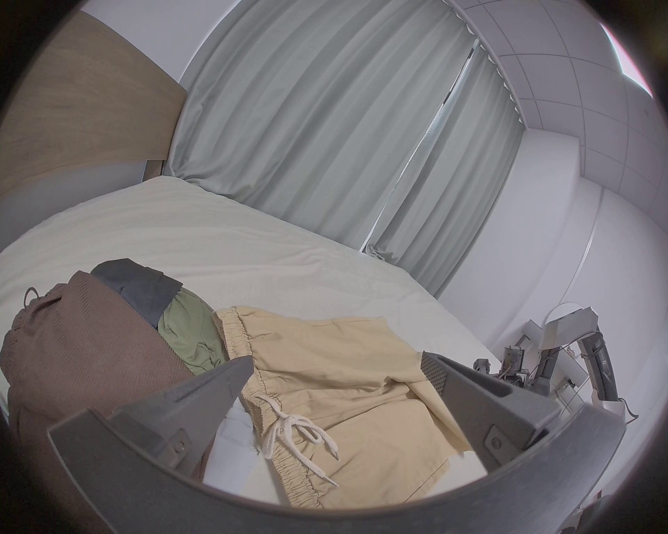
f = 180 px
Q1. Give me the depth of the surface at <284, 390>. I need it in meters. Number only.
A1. 0.20

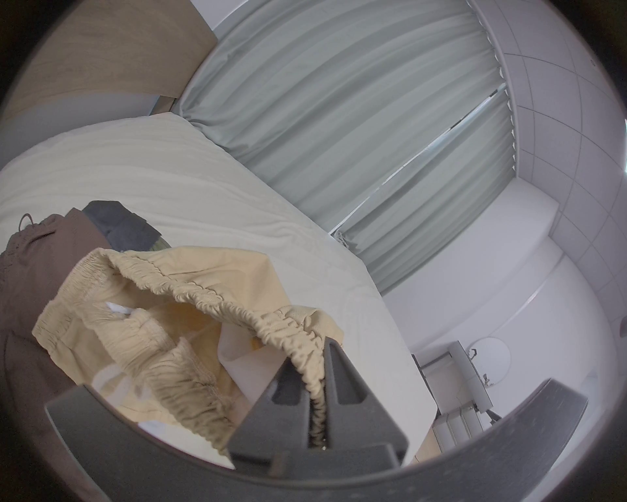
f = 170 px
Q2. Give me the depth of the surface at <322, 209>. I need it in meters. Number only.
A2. 1.30

